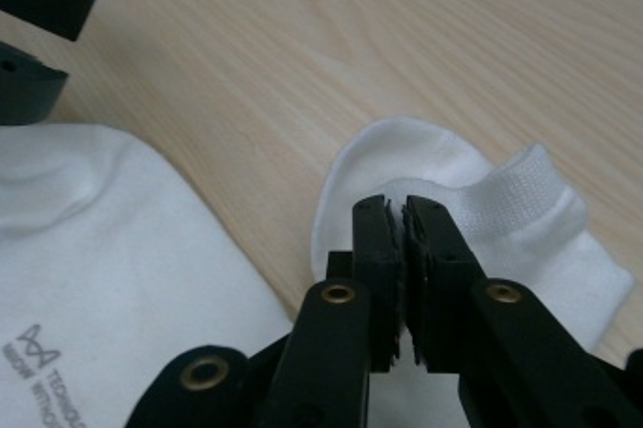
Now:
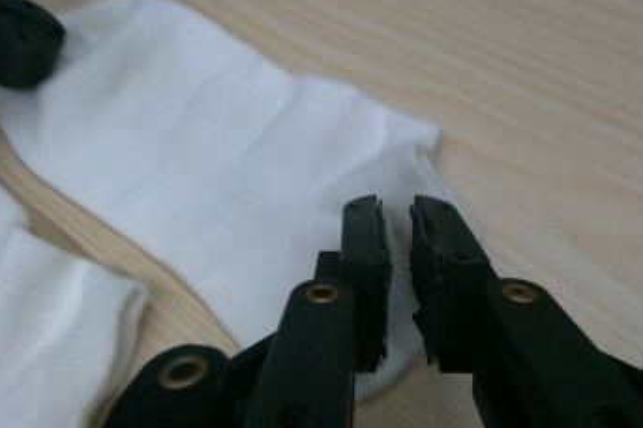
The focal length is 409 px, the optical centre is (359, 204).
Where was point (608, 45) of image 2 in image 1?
out of view
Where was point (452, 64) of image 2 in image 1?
out of view
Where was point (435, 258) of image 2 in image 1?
on the gripper
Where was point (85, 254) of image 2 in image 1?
hidden
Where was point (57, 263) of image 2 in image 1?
hidden
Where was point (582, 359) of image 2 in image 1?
on the gripper
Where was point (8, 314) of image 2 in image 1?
hidden
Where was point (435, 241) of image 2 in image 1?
on the gripper
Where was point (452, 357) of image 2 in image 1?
on the gripper
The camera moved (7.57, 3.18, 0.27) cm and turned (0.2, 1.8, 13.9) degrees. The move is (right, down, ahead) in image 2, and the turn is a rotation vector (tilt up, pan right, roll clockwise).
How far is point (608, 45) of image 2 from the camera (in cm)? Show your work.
Same point in image 1: out of view, so can't triangulate
Estimated depth ≈ 16.5 cm
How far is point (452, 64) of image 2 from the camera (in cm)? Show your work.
Same point in image 1: out of view, so can't triangulate
Estimated depth ≈ 16.0 cm
